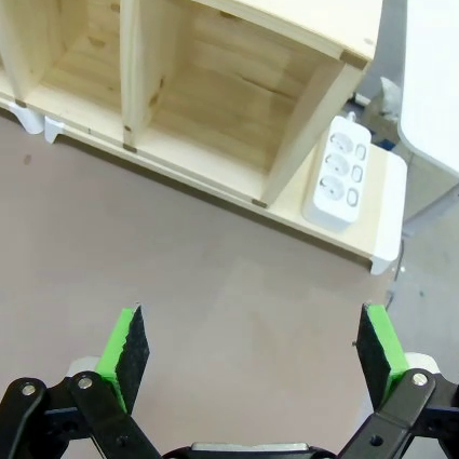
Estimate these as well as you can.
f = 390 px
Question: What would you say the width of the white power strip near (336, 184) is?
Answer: approximately 3.0 inches

